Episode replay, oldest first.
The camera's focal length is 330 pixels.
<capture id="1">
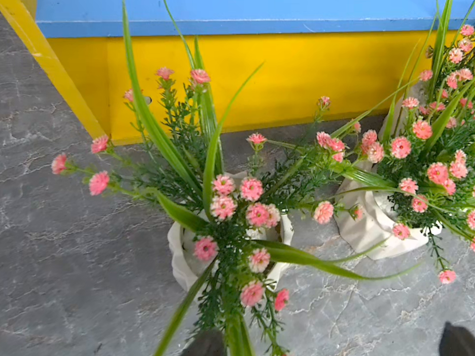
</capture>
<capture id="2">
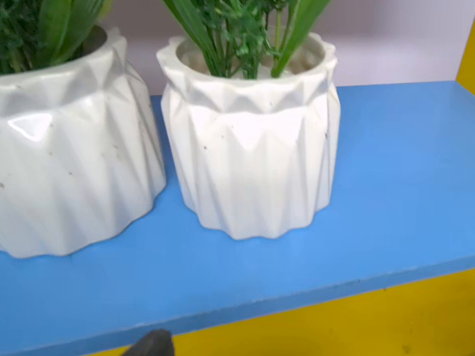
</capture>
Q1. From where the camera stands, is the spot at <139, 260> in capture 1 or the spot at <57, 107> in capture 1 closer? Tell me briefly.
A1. The spot at <139, 260> in capture 1 is closer to the camera.

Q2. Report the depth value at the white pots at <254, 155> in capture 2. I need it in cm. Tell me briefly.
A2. The camera is 15.0 centimeters from the white pots at <254, 155> in capture 2.

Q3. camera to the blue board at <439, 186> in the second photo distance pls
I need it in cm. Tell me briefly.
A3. The blue board at <439, 186> in the second photo sits about 19.5 centimeters away.

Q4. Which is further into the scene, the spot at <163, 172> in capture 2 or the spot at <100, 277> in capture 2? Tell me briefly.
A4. The spot at <163, 172> in capture 2, by depth.

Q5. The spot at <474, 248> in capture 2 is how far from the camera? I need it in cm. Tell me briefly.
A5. About 15.8 centimeters.

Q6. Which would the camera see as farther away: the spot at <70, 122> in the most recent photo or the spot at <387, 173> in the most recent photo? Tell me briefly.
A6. The spot at <387, 173> in the most recent photo is more distant.

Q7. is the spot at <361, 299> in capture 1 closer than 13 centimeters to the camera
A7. no

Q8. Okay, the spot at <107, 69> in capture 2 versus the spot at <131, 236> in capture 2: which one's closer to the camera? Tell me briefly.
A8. It's the spot at <107, 69> in capture 2.

